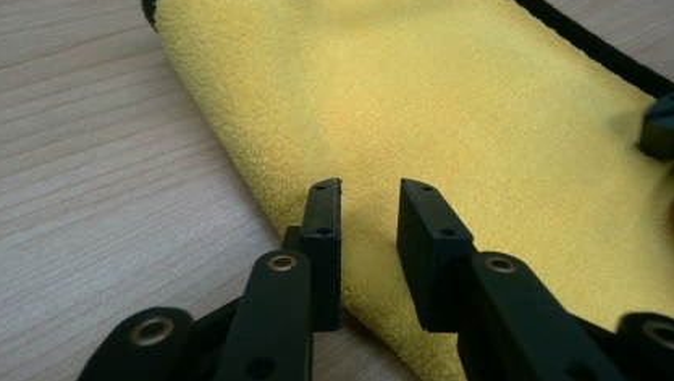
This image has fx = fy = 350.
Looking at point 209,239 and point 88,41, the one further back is point 88,41.
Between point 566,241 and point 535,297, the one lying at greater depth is point 566,241.
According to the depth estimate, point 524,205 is 117 mm from the camera.
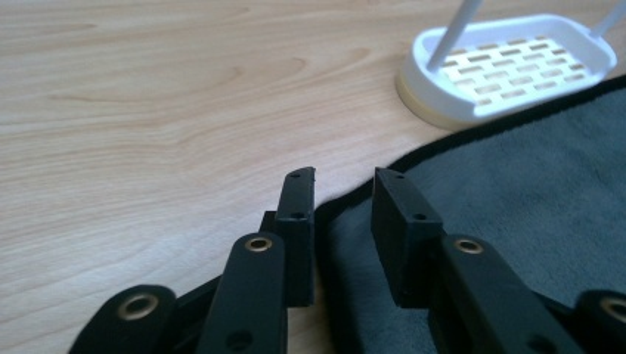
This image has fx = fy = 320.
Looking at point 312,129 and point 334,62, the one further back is point 334,62.
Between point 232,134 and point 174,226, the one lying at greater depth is point 232,134.
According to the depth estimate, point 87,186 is 141 mm from the camera.
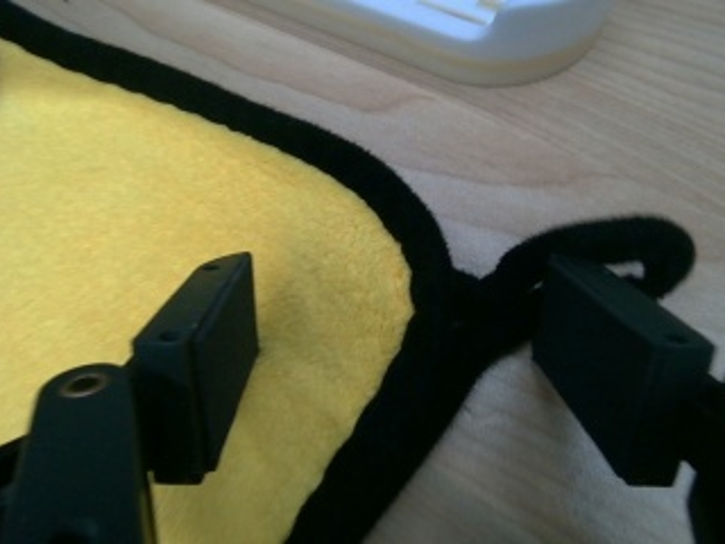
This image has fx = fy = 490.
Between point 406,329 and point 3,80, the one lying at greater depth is point 3,80.
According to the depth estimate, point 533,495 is 95 mm from the camera.
